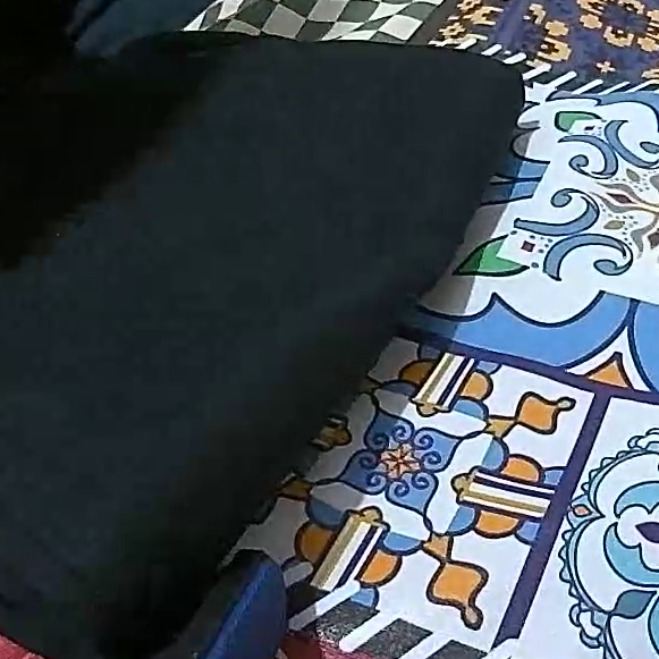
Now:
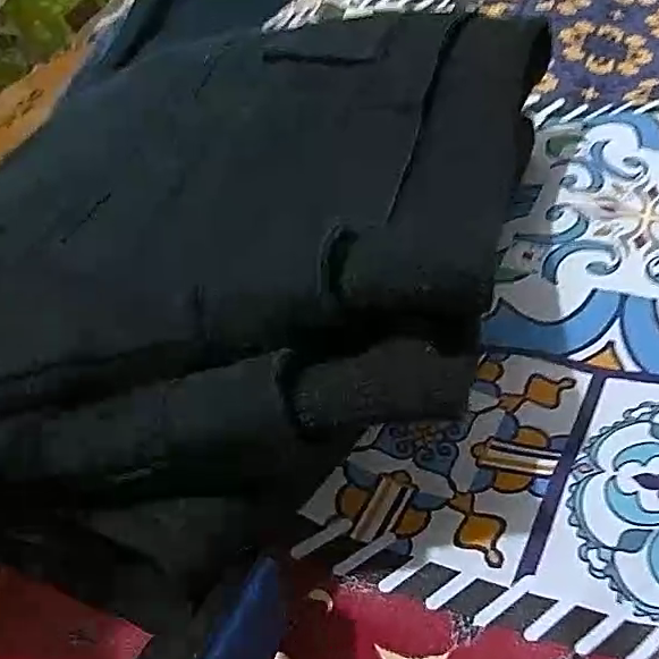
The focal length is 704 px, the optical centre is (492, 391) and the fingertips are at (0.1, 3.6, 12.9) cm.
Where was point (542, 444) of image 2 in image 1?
[534, 477]
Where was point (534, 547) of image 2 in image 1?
[519, 605]
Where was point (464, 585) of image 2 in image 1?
[436, 648]
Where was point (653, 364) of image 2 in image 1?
out of view
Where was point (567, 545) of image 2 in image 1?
[557, 604]
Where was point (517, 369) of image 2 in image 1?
[509, 384]
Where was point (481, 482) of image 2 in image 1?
[461, 523]
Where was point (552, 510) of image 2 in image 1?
[542, 561]
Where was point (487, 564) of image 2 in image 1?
[463, 623]
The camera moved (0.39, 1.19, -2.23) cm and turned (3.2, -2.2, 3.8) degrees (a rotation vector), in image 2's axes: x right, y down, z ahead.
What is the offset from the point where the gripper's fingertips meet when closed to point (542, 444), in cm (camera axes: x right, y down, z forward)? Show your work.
Match in image 1: (534, 477)
Lens distortion: small
With the camera's turn undone = (534, 477) rotated by (-3.2, 2.2, -3.8) degrees = (569, 514)
Parallax in y = 514 − 444 = 70 px
Pixels from centre = 514 − 391 = 123 px
Depth = (focal length × move down − pixels from centre × move ahead) / parallax = (704 × 1.19 − 123 × (-2.23)) / 70 = (837.76 − (-274.29)) / 70 = 1112.05 / 70 = 15.9 cm
Right of the camera = (x − centre x) × depth / focal length = (542 − 492) × 15.9 / 704 = 1.1 cm
Down from the camera = (y − centre y) × depth / focal length = (444 − 391) × 15.9 / 704 = 1.2 cm
Offset = (right, down, depth) − fingertips = (1.1, 1.2, 15.9) − (0.1, 3.6, 12.9) = (1.0, -2.4, 3.0) cm
Is that point where the fingertips would close? no
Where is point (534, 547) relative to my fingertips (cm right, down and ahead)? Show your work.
Match in image 1: (519, 605)
Lens distortion: small
With the camera's turn undone = (519, 605) rotated by (-3.2, 2.2, -3.8) degrees = (563, 646)
Parallax in y = 646 − 547 = 99 px
Pixels from centre = 646 − 391 = 255 px
Depth = (focal length × move down − pixels from centre × move ahead) / parallax = (704 × 1.19 − 255 × (-2.23)) / 99 = (837.76 − (-568.65)) / 99 = 1406.41 / 99 = 14.2 cm
Right of the camera = (x − centre x) × depth / focal length = (534 − 492) × 14.2 / 704 = 0.8 cm
Down from the camera = (y − centre y) × depth / focal length = (547 − 391) × 14.2 / 704 = 3.1 cm
Offset = (right, down, depth) − fingertips = (0.8, 3.1, 14.2) − (0.1, 3.6, 12.9) = (0.7, -0.5, 1.3) cm
Is that point where the fingertips would close? maybe
